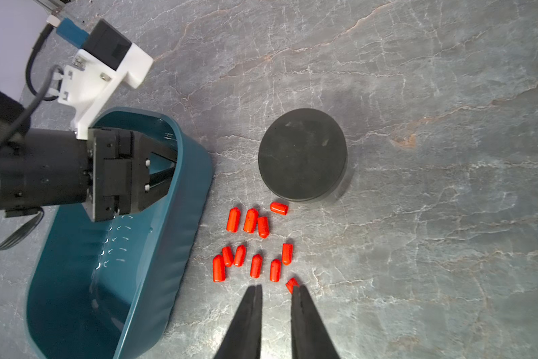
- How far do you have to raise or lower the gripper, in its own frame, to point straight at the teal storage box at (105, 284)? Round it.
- down by 17 cm
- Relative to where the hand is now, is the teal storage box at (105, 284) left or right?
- left
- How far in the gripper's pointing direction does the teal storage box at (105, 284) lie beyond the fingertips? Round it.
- approx. 14 cm
